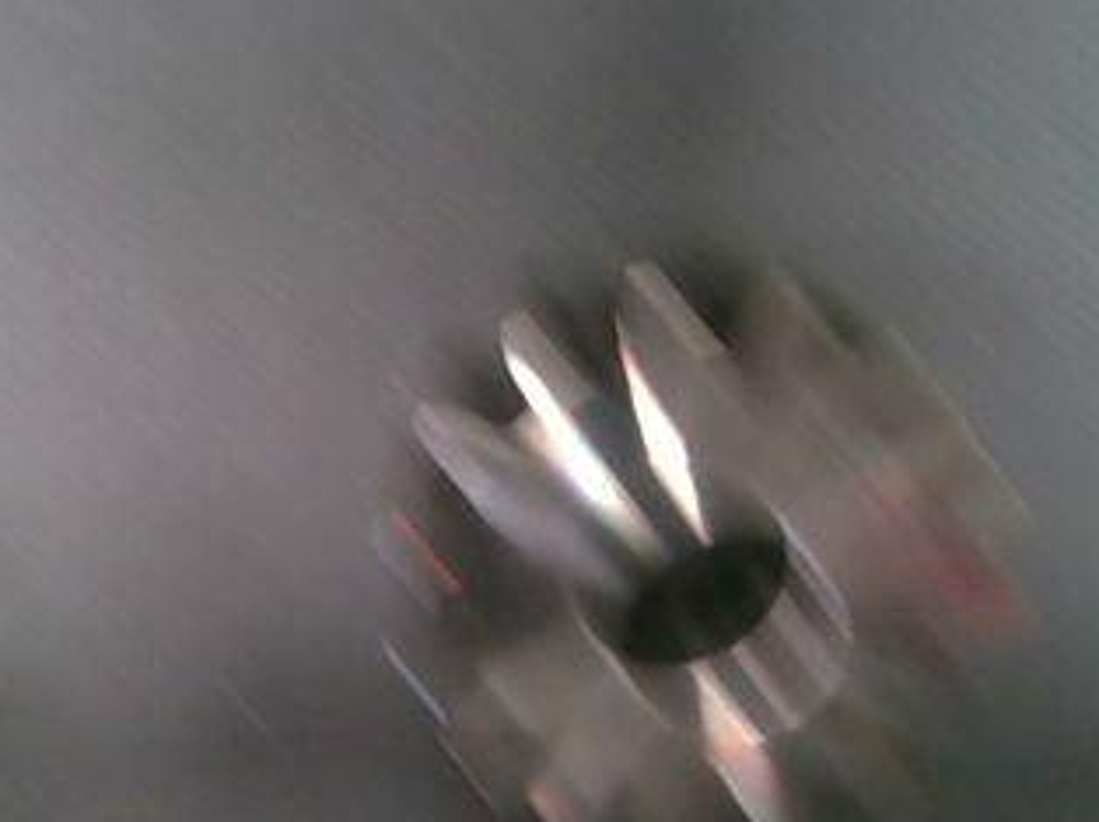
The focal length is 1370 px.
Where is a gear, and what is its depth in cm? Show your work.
Pixel: (708, 575)
Edge pixels: (414, 424), (937, 709)
Apparent size = sqrt((937 - 414)**2 + (709 - 424)**2) = 596 px
Physical size ~ 5.2 cm
Distance = focal length * physical size / apparent size = 1370 * 5.2 / 596 = 12.0 cm
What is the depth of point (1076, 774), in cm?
12.1
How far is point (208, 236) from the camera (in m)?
0.105
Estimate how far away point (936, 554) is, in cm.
11.2
